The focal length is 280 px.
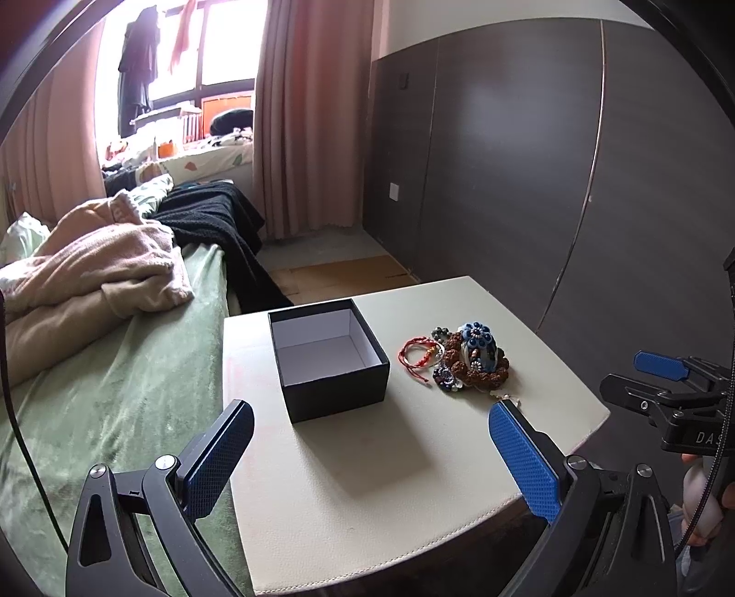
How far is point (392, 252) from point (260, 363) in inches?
52.15

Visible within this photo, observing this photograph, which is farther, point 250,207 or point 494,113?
point 250,207

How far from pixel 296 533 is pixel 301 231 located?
1.706 m

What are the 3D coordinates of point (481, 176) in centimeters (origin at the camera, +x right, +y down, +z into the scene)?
(37.7, -48.1, 81.5)

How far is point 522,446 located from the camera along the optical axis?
76 millimetres

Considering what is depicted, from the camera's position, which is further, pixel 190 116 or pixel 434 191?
pixel 190 116

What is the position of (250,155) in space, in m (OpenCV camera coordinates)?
(-0.687, -0.945, 1.331)

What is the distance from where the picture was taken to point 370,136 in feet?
4.769

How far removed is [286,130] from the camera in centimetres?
122.5

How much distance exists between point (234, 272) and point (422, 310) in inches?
21.63

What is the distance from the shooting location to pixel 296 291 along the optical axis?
1.249 metres

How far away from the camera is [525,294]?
0.770 meters

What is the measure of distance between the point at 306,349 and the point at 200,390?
0.468ft

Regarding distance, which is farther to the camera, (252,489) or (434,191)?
(434,191)

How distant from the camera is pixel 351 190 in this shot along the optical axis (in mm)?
1589

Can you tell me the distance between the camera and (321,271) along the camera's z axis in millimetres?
1401

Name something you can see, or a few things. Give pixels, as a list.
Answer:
- bed [115, 391]

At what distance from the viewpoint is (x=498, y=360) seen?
12.90 inches
